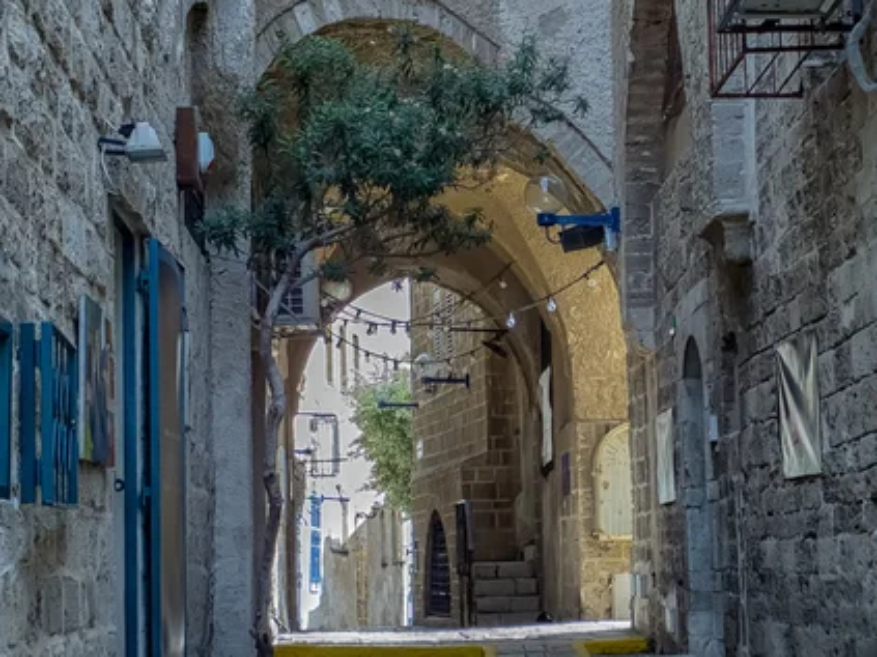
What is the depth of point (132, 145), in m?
6.336
